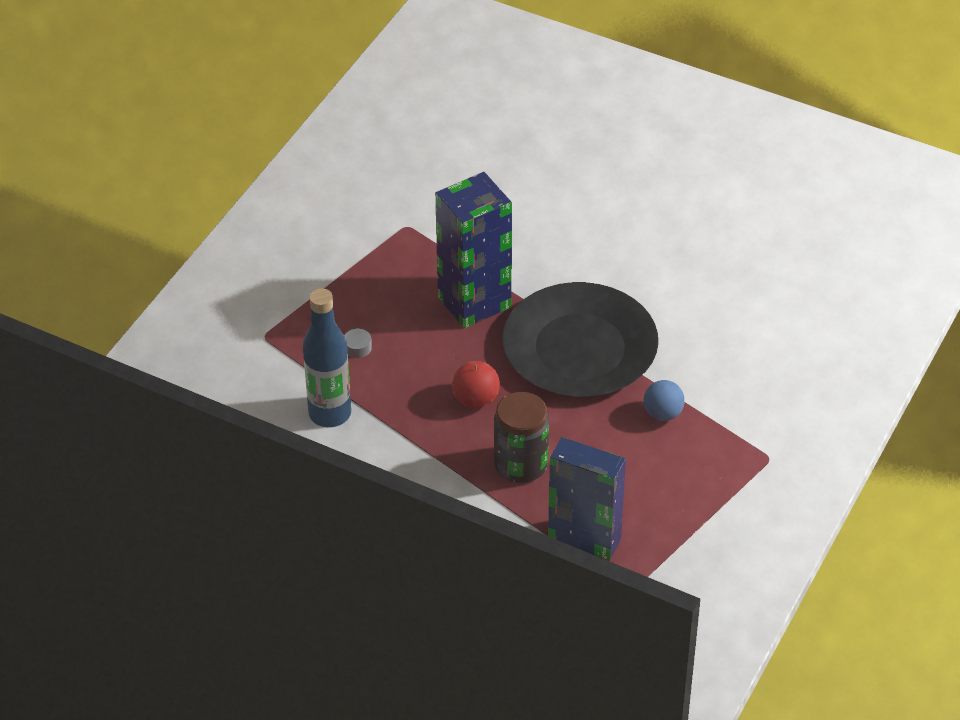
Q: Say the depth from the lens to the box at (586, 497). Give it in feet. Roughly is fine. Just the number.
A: 10
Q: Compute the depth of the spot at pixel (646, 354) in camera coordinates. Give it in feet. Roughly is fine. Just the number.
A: 11
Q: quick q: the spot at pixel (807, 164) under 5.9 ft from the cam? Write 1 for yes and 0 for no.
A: 0
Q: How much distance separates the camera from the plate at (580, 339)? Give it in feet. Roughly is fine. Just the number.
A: 11
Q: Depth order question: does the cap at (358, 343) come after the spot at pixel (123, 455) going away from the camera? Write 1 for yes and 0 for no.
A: 1
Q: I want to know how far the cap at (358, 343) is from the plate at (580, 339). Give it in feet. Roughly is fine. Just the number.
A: 1
